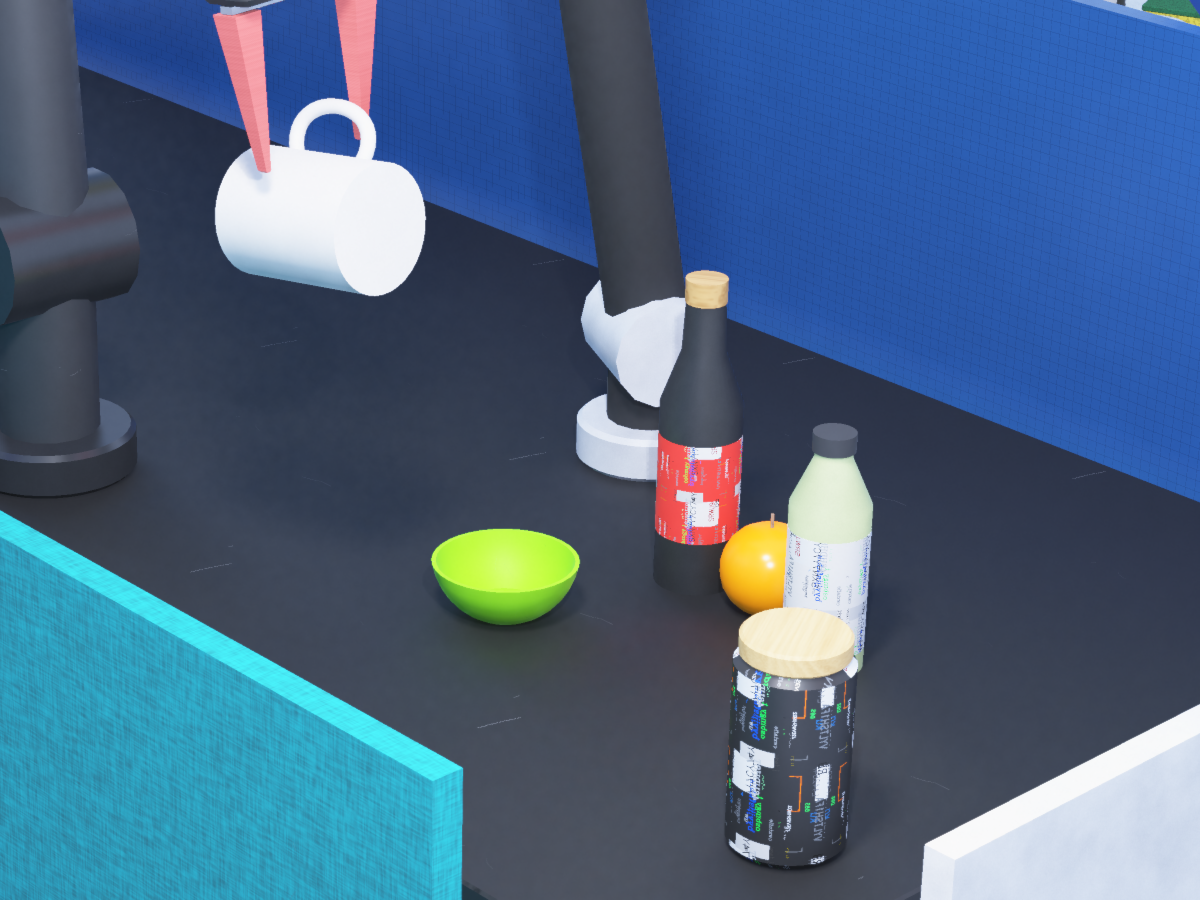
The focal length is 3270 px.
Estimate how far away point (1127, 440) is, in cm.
261.1
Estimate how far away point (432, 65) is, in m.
3.121
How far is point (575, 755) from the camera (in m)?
2.121
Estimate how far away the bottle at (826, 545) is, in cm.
220.6
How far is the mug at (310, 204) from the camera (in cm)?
223.4
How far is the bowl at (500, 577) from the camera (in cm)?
225.8
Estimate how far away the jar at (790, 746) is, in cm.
198.7
